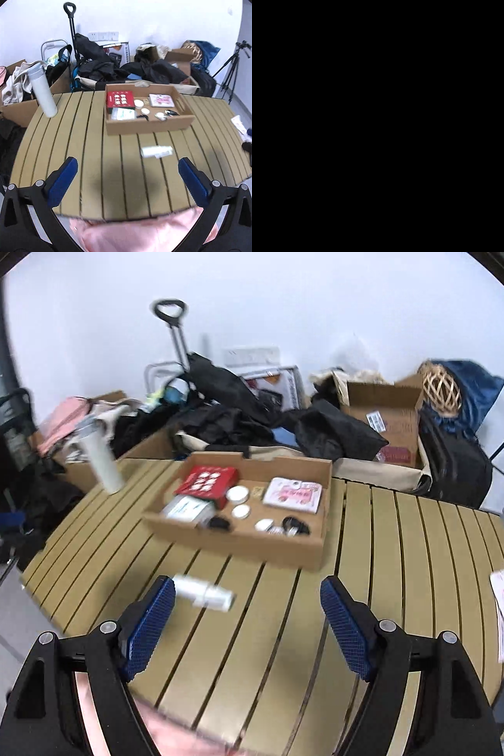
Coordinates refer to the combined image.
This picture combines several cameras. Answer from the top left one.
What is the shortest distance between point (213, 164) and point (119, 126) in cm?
36.0

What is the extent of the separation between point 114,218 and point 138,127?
0.907 ft

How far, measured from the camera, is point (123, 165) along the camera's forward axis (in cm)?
32.9

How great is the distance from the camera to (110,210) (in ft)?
0.800

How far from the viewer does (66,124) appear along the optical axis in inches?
16.27

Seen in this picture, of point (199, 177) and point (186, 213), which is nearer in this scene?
point (199, 177)

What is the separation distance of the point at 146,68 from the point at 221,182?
780 mm

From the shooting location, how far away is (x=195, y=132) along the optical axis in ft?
1.386

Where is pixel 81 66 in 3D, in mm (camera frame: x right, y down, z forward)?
(-257, -344, 598)

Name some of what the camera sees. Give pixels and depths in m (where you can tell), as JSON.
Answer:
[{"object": "black scrunchie", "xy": [144, 117]}, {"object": "tall white bottle", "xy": [44, 91], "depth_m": 0.345}, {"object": "white wipes pack", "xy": [123, 114], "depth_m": 0.395}, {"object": "white tube", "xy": [156, 151], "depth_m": 0.339}, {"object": "shallow cardboard box", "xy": [148, 126], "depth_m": 0.377}, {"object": "red box", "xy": [121, 99], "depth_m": 0.467}]

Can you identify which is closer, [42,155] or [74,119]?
[42,155]

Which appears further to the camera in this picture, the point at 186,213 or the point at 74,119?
the point at 74,119

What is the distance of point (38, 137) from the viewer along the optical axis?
364 mm

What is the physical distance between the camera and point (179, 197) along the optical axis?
0.874 feet

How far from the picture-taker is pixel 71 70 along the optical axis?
79.8cm

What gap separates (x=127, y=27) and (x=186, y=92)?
0.692 m

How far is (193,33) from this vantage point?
695 mm

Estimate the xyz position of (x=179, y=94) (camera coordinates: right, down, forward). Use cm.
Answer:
(22.9, -13.3, 46.5)
